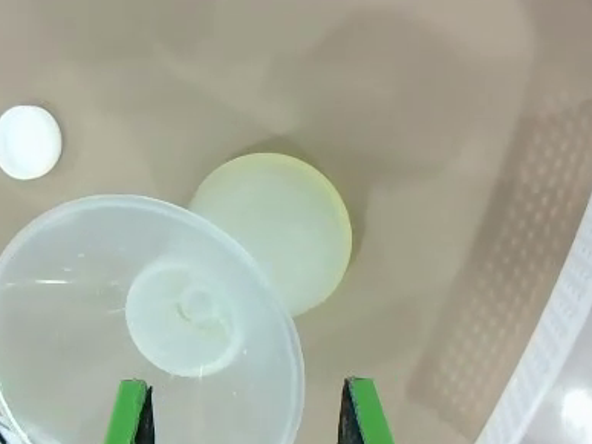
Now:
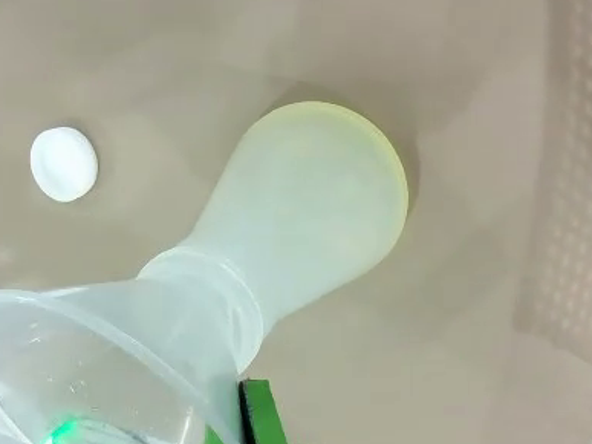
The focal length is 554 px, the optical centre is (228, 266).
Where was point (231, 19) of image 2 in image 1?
[236, 60]
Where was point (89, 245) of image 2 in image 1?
[25, 228]
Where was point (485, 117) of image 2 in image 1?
[432, 210]
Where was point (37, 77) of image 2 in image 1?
[27, 52]
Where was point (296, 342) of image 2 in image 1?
hidden
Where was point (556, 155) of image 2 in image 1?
[482, 256]
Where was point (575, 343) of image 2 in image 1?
[458, 420]
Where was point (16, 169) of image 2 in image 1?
out of view
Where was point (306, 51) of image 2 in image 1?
[294, 109]
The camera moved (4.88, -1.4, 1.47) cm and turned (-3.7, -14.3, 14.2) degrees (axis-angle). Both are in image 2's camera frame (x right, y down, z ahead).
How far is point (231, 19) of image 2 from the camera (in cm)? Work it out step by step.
Same point in image 1: (236, 60)
Lens distortion: too large to triangulate
Depth ≈ 30.0 cm
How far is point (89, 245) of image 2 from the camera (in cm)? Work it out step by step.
Same point in image 1: (25, 228)
Lens distortion: too large to triangulate
Depth ≈ 41.2 cm
